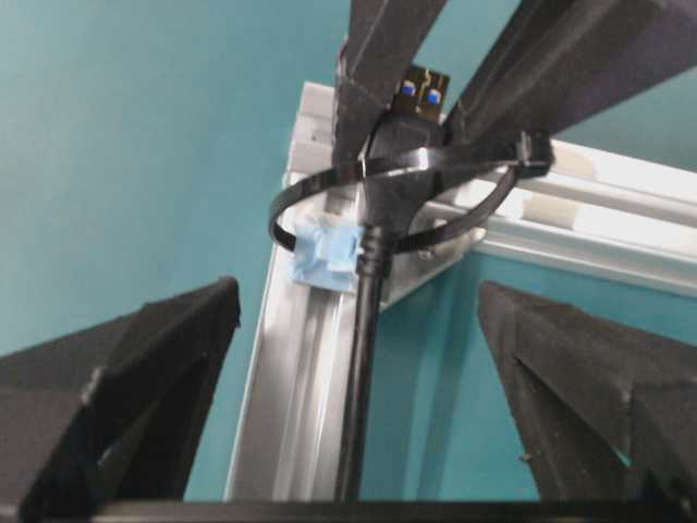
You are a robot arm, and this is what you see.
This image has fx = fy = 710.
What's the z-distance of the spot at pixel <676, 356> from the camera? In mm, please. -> 91 millimeters.
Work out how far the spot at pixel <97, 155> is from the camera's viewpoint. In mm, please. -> 209 millimeters.
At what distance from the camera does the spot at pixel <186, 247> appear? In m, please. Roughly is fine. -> 0.21 meters.
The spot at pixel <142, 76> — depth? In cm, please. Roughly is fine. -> 22 centimeters.
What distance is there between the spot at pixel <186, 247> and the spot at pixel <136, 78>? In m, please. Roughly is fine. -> 0.06 meters.
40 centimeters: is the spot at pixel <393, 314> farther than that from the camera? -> No.
